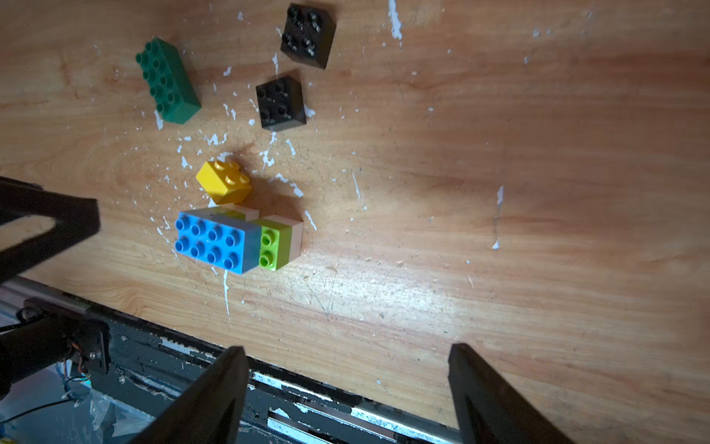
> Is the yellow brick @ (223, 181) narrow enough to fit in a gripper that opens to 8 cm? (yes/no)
yes
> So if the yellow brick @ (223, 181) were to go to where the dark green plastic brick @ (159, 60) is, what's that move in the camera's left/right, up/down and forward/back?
left 6.7 cm / up 10.5 cm / forward 1.6 cm
